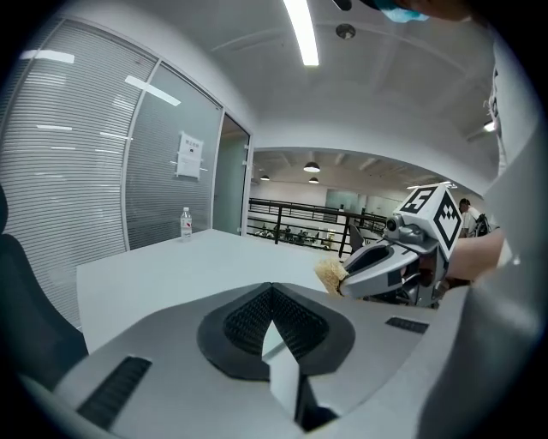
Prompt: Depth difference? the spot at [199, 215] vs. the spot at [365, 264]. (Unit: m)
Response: by 1.19 metres

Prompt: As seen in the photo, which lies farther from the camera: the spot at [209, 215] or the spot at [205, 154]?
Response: The farther one is the spot at [209, 215].

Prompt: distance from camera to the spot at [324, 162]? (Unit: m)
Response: Depth: 3.28 metres.

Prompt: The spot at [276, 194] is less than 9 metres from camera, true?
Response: Yes.

